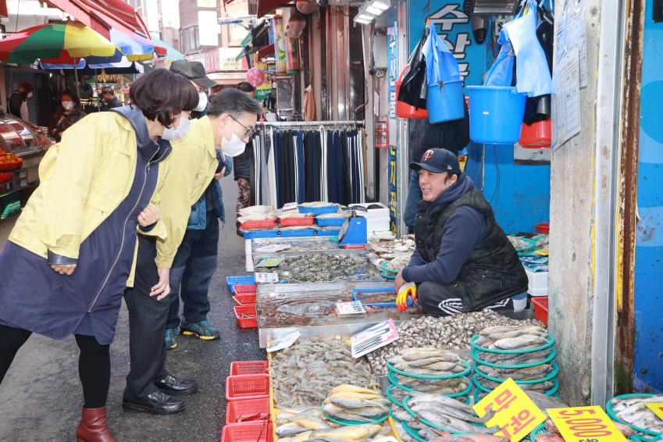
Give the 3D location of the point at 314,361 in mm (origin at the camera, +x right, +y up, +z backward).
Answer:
(-109, -893, -4043)

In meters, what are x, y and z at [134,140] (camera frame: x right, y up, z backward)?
(-1.04, 0.43, -3.34)

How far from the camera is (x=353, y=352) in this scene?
4.08 meters

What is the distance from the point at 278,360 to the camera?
4172mm

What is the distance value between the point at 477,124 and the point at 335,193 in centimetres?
594

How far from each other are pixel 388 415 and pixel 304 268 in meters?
3.22

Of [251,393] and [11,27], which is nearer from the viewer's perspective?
[251,393]

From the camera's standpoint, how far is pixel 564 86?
344cm

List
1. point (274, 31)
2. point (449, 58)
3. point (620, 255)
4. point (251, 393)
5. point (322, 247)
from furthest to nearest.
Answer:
point (274, 31), point (322, 247), point (449, 58), point (251, 393), point (620, 255)

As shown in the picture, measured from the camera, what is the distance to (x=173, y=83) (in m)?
3.34

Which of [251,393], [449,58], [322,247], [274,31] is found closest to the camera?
[251,393]

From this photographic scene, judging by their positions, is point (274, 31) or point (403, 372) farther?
point (274, 31)

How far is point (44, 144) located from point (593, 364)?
1194cm

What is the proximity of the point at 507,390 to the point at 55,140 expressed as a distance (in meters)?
13.7

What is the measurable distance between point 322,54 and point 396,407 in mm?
15067

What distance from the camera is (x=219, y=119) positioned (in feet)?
14.6

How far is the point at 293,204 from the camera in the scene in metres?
8.65

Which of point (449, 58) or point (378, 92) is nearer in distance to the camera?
point (449, 58)

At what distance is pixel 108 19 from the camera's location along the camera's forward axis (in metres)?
11.0

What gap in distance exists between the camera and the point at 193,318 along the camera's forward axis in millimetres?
5887

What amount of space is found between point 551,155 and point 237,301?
144 inches

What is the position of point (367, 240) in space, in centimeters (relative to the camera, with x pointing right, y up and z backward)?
(41, -23, -732)

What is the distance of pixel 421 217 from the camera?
16.2 ft
